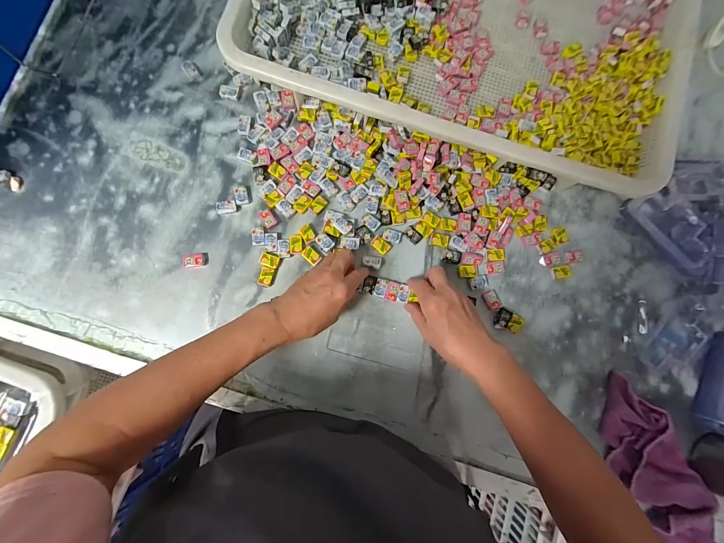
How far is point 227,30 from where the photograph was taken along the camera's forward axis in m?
0.401

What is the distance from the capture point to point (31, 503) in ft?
0.653

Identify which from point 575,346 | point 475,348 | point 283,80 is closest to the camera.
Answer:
point 475,348

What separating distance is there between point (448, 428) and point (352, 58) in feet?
1.783

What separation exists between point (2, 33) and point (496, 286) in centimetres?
75.9

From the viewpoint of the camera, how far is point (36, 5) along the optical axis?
44.1 centimetres

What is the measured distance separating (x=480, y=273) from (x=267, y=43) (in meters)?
0.446

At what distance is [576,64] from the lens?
478 mm

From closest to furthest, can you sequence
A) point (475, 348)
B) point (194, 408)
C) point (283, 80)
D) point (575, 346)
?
point (194, 408) → point (475, 348) → point (283, 80) → point (575, 346)

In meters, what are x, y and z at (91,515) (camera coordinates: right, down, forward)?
(-0.186, 0.167, 0.212)

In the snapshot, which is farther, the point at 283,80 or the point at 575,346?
the point at 575,346

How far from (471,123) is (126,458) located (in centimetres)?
55.0

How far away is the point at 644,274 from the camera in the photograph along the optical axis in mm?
474

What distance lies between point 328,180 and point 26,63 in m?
0.466

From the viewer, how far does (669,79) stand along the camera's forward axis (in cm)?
45.2

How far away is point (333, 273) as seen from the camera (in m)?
0.369

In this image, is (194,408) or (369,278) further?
(369,278)

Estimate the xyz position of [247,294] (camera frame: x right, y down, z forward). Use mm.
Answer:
(-160, 32, 430)

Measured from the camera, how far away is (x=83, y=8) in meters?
0.468

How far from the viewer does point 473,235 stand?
0.447 metres

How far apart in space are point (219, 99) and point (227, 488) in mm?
494

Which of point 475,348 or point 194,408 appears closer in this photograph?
point 194,408

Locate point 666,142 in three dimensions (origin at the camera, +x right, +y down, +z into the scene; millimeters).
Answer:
(428, -181, 433)
